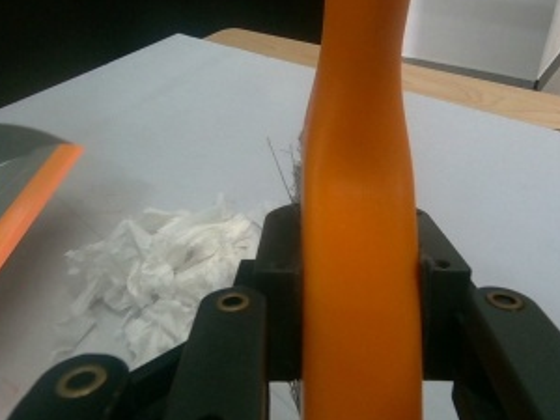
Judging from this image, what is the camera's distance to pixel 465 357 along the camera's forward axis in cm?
7.1

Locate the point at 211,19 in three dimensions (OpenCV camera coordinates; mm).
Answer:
(-114, -323, 699)

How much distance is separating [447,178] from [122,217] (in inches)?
9.79

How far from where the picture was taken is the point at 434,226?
3.57 inches

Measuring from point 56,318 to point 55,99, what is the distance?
0.34m

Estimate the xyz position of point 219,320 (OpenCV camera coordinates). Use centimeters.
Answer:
(-1.0, 1.8, 6.7)

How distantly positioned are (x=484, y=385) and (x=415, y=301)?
0.02 meters

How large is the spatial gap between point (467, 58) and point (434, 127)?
149.5 centimetres

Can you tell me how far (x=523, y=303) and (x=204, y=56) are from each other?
0.54 m

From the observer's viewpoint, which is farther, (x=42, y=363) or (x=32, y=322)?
(x=32, y=322)

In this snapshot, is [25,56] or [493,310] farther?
[25,56]

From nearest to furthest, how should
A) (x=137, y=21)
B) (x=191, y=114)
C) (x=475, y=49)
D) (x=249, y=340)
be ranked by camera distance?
(x=249, y=340) → (x=191, y=114) → (x=137, y=21) → (x=475, y=49)

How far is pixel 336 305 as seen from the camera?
7.4 centimetres

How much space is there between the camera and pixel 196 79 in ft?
1.61

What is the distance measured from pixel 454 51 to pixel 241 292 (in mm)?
1814

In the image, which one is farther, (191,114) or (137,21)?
(137,21)

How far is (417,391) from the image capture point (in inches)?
2.71

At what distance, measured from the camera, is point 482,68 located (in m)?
1.58

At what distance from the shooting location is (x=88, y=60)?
2.148 feet

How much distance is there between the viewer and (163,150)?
38.3 centimetres

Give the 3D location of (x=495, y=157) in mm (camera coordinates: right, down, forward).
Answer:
(168, -41, 305)

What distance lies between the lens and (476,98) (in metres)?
0.41

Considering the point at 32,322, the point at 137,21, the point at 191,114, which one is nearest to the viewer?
the point at 32,322
